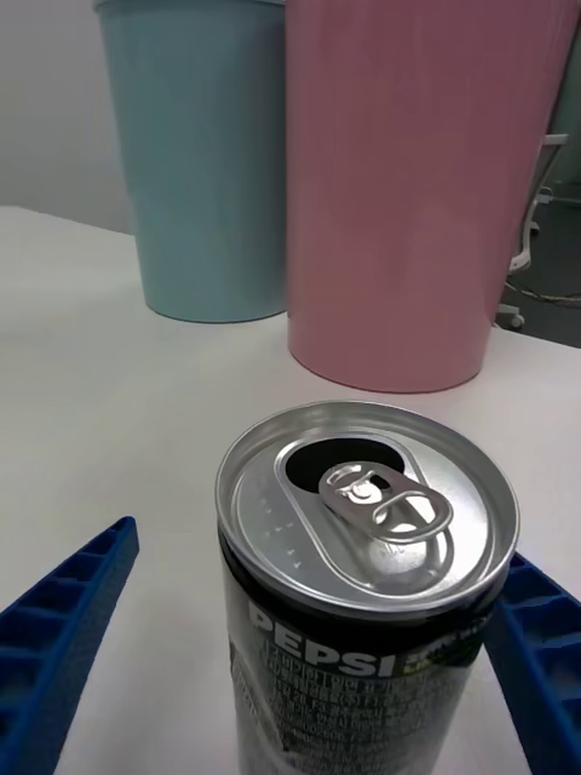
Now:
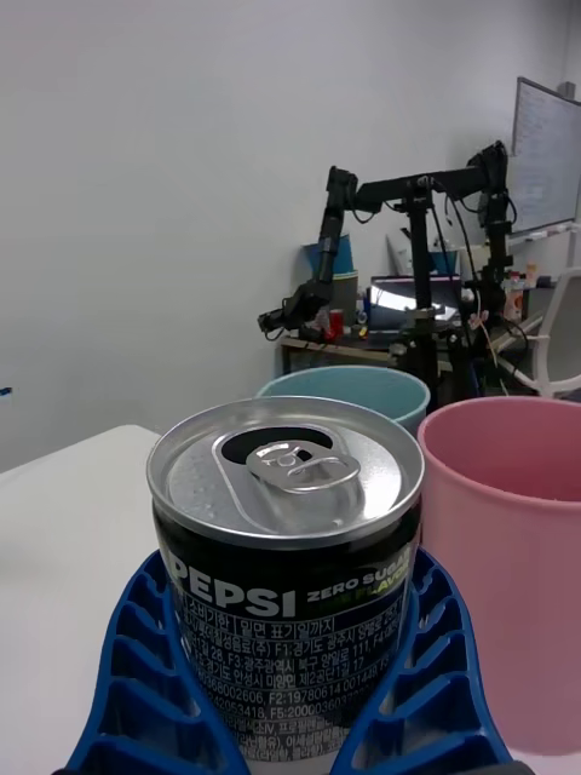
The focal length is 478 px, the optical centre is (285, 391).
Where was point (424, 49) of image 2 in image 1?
out of view
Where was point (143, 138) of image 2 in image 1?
out of view
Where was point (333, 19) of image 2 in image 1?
out of view
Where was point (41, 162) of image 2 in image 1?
out of view
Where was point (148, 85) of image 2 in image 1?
out of view
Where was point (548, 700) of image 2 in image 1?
[409, 312]
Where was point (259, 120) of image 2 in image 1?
out of view
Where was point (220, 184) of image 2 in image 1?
out of view
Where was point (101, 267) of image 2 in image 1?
out of view
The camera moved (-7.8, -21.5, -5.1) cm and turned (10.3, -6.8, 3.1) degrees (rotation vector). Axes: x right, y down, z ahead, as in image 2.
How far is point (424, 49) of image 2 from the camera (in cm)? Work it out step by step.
Same point in image 1: out of view, so can't triangulate
Depth: about 250.7 cm
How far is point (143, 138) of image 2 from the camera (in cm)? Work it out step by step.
Same point in image 1: out of view, so can't triangulate
Depth: about 147.2 cm
